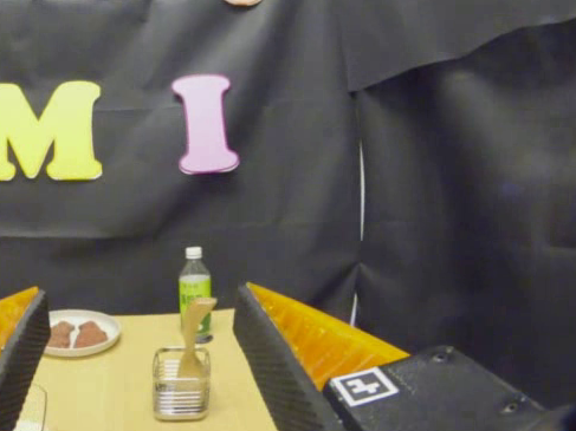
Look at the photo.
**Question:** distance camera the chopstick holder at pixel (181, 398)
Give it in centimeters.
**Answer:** About 46.3 cm

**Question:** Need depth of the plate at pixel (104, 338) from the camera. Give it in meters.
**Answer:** About 0.664 m

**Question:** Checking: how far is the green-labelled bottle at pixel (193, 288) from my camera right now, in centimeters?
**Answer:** About 72.5 cm

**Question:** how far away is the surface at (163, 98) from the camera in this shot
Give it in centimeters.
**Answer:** About 95.5 cm

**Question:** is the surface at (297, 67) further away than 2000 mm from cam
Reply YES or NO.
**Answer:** NO

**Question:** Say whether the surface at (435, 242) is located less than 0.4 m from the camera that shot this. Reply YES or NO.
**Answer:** NO

